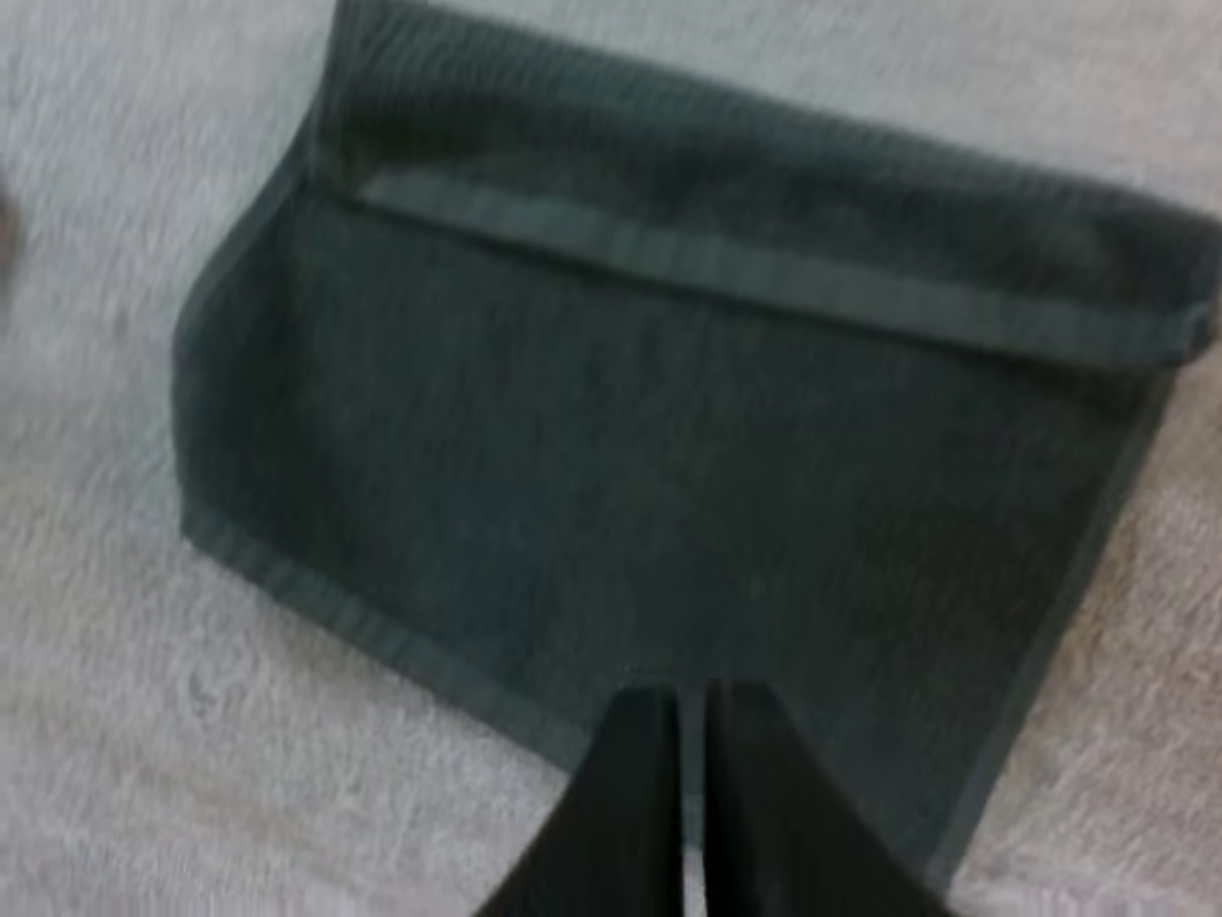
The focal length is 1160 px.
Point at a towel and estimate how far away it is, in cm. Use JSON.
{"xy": [669, 440], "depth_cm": 35.4}
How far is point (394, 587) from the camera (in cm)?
36.8
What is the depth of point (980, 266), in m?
0.340
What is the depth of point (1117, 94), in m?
0.340
